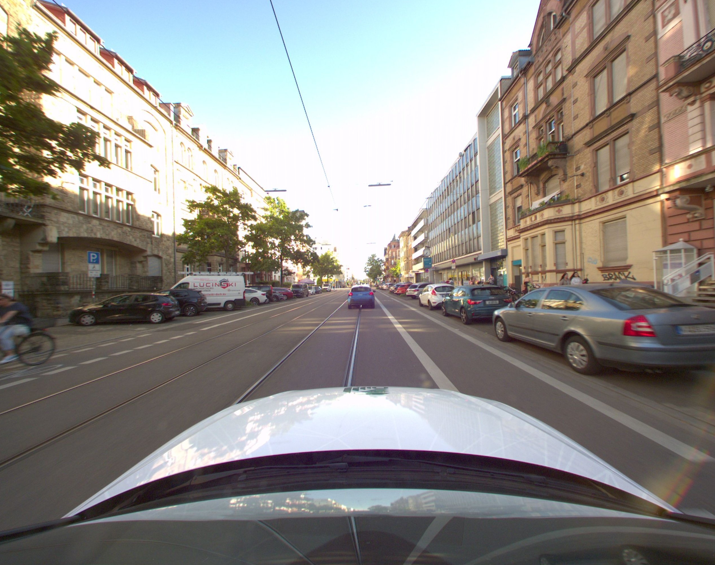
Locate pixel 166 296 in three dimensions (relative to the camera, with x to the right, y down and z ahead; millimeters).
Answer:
(-9290, 661, 13540)

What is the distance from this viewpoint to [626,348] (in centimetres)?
377

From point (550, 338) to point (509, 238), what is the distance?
792 inches

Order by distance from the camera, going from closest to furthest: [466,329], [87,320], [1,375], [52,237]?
[1,375], [466,329], [87,320], [52,237]

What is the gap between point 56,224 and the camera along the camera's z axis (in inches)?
584

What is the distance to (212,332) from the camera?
9625 mm

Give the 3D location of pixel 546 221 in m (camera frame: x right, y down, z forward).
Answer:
(11.36, -3.60, 16.26)

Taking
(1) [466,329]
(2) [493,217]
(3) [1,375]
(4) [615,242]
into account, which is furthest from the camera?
(2) [493,217]

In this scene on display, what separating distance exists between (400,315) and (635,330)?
9175 mm

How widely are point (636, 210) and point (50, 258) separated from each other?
30274 mm

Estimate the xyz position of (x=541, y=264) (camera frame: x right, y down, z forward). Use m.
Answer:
(11.66, -1.11, 17.14)

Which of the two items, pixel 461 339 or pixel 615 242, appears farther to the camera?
pixel 615 242

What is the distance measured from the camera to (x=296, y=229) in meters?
33.3

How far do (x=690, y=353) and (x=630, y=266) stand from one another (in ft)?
40.2

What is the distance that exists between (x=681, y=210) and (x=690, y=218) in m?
0.49

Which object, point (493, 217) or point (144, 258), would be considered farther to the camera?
point (493, 217)

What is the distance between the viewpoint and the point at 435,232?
47.2 meters

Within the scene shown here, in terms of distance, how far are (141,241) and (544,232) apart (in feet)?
90.6

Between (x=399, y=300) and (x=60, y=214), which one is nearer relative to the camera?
(x=60, y=214)

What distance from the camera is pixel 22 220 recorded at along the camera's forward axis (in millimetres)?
13572

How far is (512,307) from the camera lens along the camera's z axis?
657cm

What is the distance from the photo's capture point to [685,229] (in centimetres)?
1021

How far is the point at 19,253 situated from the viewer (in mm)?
14311
